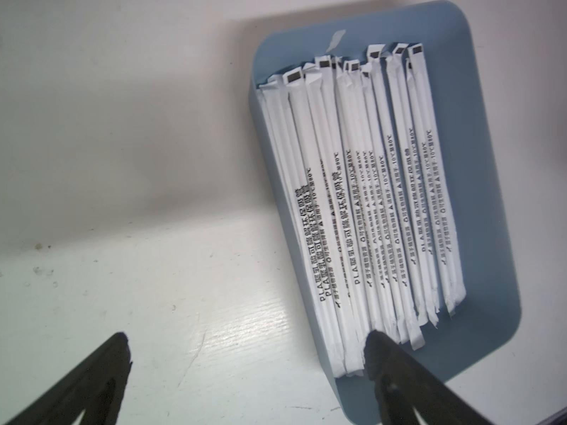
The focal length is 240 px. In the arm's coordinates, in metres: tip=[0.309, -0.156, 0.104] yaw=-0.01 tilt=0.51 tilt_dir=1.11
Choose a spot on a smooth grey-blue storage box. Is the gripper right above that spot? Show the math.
Smooth grey-blue storage box: at (468, 335)
Going straight down, the gripper lands at: (225, 276)
Error right in the image ≈ 0.220 m
Error up in the image ≈ -0.059 m
Image right, in the arm's axes = (cos(yaw), sin(yaw)) = (cos(-0.01), sin(-0.01)) = (1.000, -0.010)
Image up, in the arm's axes = (-sin(yaw), cos(yaw)) = (0.010, 1.000)
Move = error right × image right + error up × image up = 0.220 × (1.000, -0.010) + (-0.059) × (0.010, 1.000) = (0.219, -0.061) m
Target = tip + move = (0.309, -0.156) + (0.219, -0.061) = (0.528, -0.217) m
Distance to move = √(0.219² + (-0.061)²) = 0.227 m
Lined up (within 0.02 m)? 0.227 ≥ 0.02, so no
